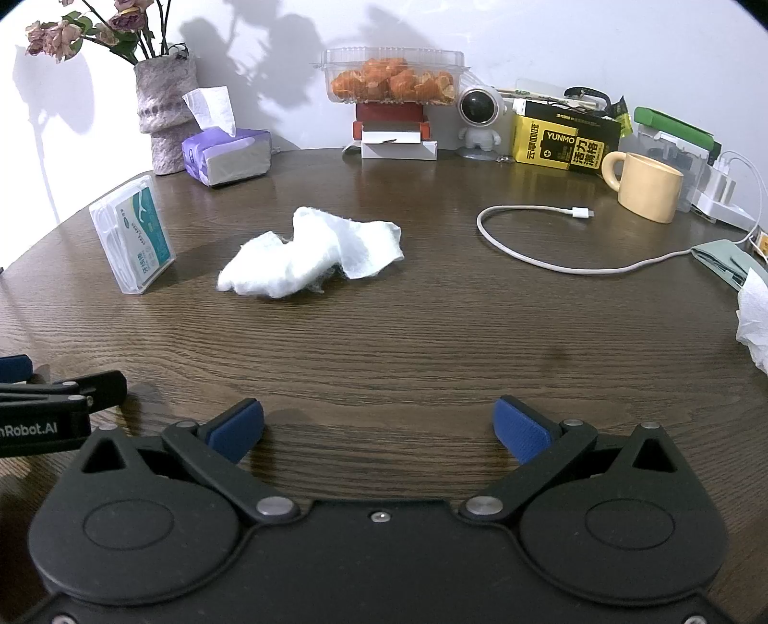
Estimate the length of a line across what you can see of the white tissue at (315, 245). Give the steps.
Physical size: about 13.2 cm
Opposite edges: (224, 268), (398, 226)
Apparent size = sqrt((398 - 224)^2 + (268 - 226)^2) = 179 px
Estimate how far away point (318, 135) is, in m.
0.606
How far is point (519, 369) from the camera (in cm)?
17.6
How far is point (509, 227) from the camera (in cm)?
31.6
